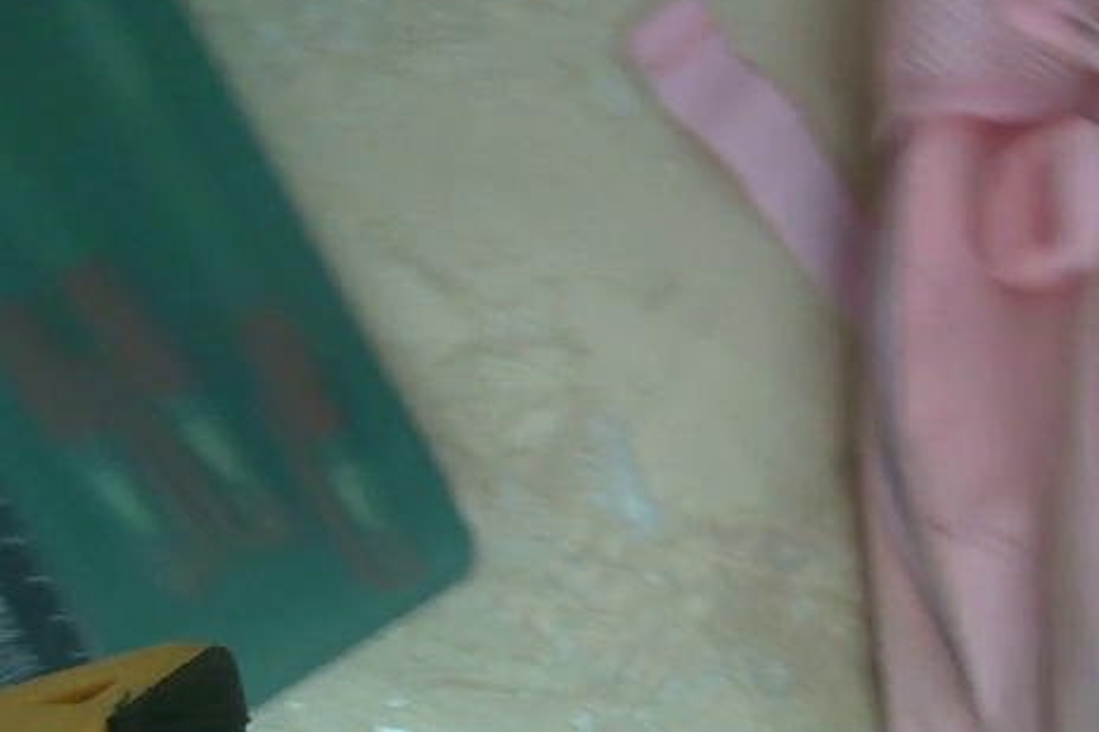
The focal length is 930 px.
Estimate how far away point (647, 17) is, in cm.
24.1
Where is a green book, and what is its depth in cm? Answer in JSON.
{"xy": [136, 320], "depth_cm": 17.8}
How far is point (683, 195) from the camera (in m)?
0.244
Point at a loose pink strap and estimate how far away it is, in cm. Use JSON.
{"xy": [742, 131], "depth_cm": 25.1}
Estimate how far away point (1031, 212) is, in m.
0.212
